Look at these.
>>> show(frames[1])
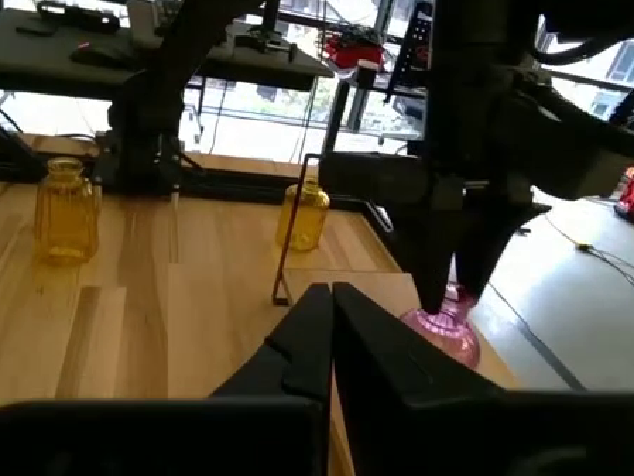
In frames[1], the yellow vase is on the left.
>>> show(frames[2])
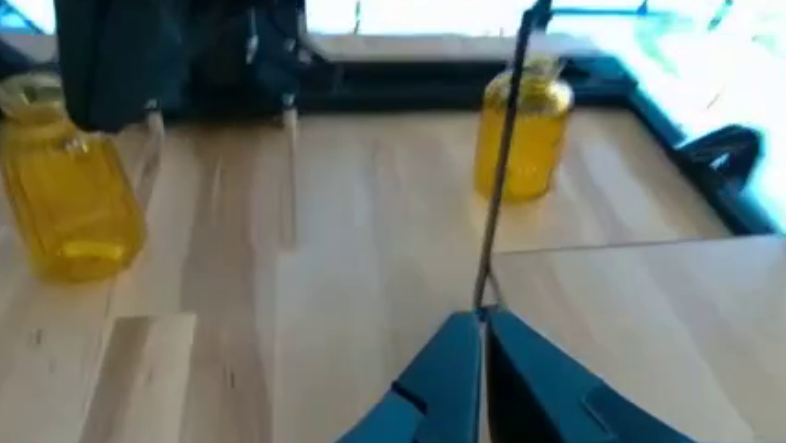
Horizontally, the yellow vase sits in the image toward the left.
